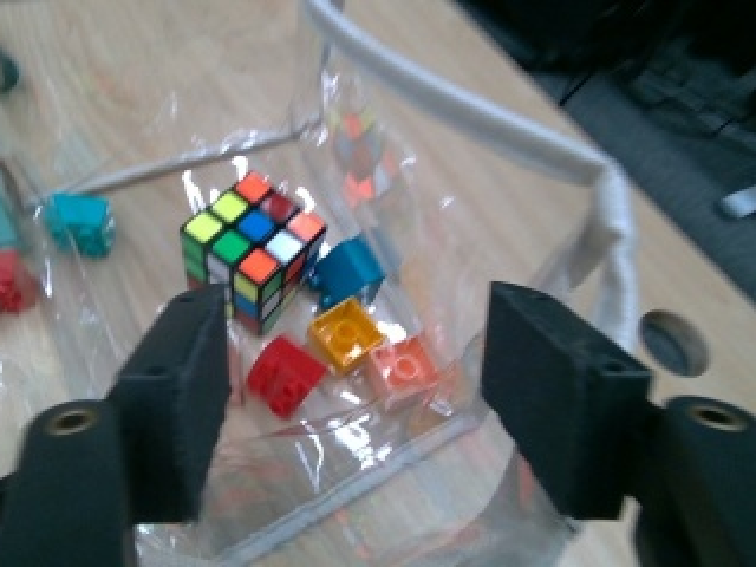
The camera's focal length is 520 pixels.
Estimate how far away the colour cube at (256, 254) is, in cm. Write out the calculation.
Actual span ≈ 6.5 cm
Endpoints: (199, 214), (298, 283)
Span in pixels = sqrt((298 - 199)^2 + (283 - 214)^2) = 121 px
Depth = focal length * actual span / span in pixels = 520 * 6.5 / 121 = 27.9 cm
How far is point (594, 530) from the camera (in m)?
0.275
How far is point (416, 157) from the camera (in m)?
0.399
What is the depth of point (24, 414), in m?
0.261
